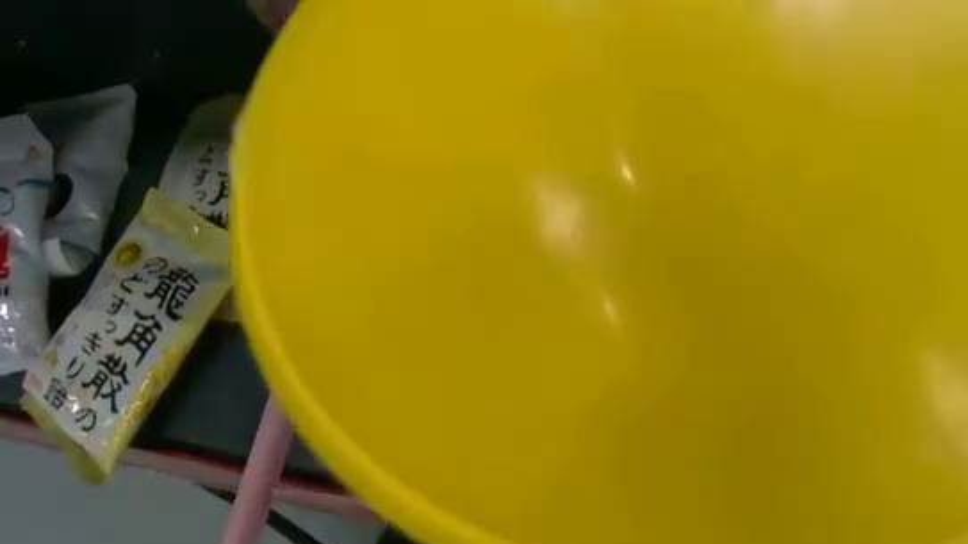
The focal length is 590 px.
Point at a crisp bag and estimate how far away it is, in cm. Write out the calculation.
Pixel: (97, 380)
Endpoints: (58, 437), (203, 219)
Apparent size = sqrt((203 - 58)^2 + (437 - 219)^2) = 262 px
Actual size ≈ 18.5 cm
Depth = focal length * actual size / apparent size = 590 * 18.5 / 262 = 41.7 cm
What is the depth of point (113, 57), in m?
0.489
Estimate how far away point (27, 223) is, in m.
0.467
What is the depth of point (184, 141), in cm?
48.3
